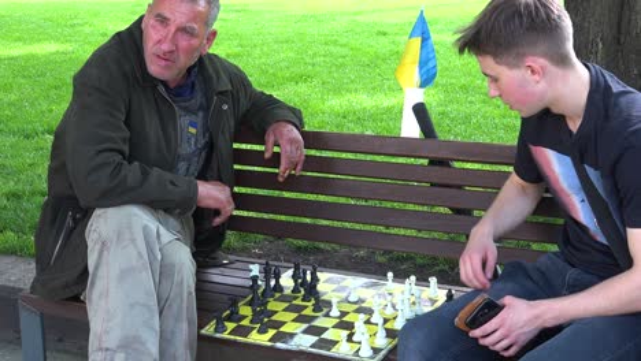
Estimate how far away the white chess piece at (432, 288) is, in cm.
382.0
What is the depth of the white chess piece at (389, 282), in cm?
395.9
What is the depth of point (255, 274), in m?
3.98
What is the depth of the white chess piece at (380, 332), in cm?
340.1
